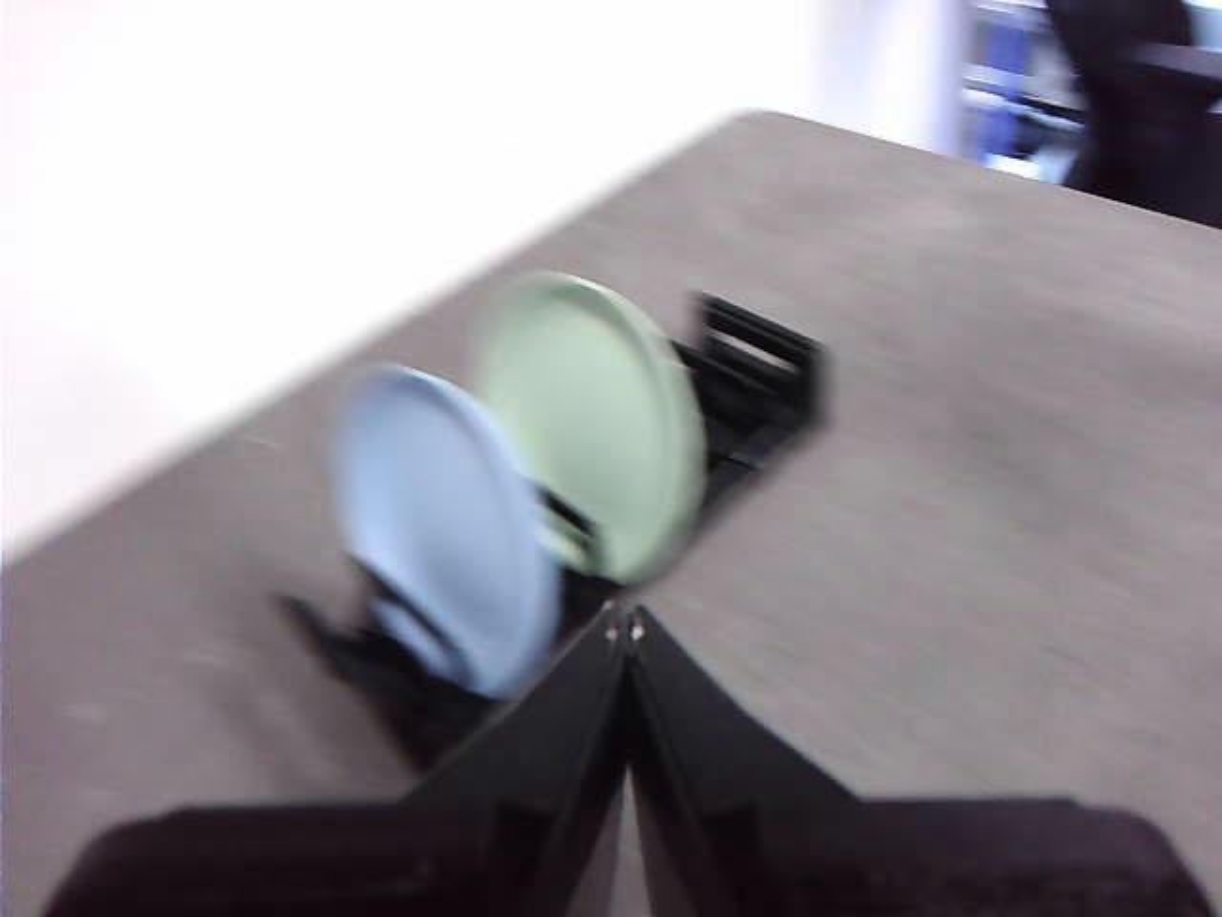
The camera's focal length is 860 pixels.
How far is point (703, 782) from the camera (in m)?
0.08
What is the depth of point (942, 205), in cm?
90.4
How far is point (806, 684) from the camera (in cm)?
53.1
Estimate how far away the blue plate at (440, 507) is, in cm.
52.2
